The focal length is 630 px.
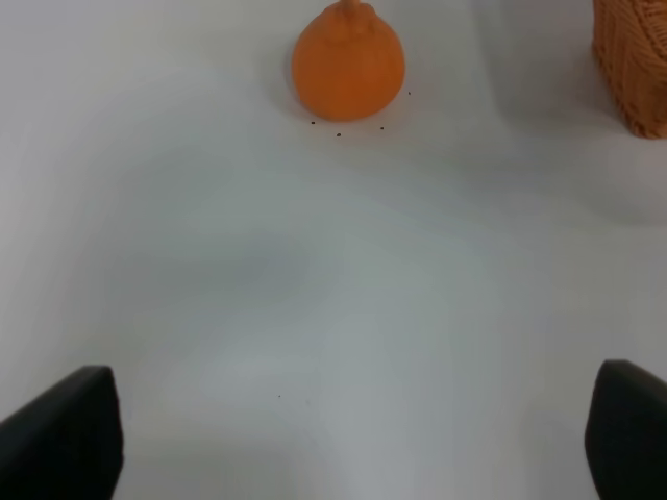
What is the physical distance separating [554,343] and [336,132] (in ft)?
0.713

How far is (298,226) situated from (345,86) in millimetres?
105

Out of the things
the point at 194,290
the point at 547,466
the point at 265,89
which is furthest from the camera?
the point at 265,89

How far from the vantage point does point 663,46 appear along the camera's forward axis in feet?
1.155

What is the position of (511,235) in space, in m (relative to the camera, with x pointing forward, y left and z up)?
(0.419, -0.118, 0.007)

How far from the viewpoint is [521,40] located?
1.707 ft

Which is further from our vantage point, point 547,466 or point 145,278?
point 145,278

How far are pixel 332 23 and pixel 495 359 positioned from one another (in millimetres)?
245

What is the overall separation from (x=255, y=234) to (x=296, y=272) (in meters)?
0.042

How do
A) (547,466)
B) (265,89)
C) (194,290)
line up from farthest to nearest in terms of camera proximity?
(265,89) → (194,290) → (547,466)

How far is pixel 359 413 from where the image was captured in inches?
14.19

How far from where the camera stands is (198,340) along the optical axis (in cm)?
39.1

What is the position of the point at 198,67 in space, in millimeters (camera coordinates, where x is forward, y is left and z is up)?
(525, 110, 148)

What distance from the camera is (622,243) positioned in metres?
0.411

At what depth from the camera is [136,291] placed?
16.24 inches

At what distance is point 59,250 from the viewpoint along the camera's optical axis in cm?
43.3

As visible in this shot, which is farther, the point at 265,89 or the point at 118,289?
the point at 265,89

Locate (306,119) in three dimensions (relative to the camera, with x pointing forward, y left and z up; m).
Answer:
(0.487, 0.020, 0.098)

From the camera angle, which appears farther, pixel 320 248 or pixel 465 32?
pixel 465 32

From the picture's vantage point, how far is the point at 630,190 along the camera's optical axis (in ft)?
1.421

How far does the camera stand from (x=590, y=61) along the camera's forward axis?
501 mm

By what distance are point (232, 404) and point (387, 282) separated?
12.1cm

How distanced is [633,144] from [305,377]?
0.285m
